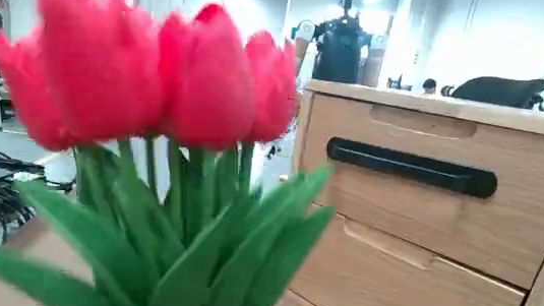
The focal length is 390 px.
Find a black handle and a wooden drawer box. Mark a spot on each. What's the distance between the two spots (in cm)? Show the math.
Black handle: pixel (470, 181), depth ≈ 39.9 cm
Wooden drawer box: pixel (499, 234), depth ≈ 39.6 cm
Offset in the image plane ≈ 6.1 cm
Depth offset = 39.9 - 39.6 = 0.3 cm
Total distance = √(offset in the image plane² + depth offset²) = √(6.1² + 0.3²) = 6.1 cm
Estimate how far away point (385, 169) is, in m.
0.442
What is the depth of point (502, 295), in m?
0.401
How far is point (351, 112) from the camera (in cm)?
49.6
